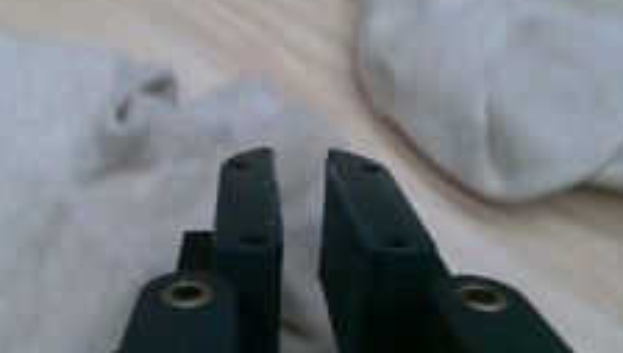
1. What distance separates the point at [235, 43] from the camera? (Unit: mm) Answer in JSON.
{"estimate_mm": 160}
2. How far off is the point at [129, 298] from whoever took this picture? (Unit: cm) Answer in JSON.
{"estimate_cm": 11.1}
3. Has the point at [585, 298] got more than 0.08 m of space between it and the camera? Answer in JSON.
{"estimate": true}
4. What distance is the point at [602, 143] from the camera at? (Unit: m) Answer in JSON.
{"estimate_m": 0.138}
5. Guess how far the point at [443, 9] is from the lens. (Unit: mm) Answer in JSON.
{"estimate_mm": 151}
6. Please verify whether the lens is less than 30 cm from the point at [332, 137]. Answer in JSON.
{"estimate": true}
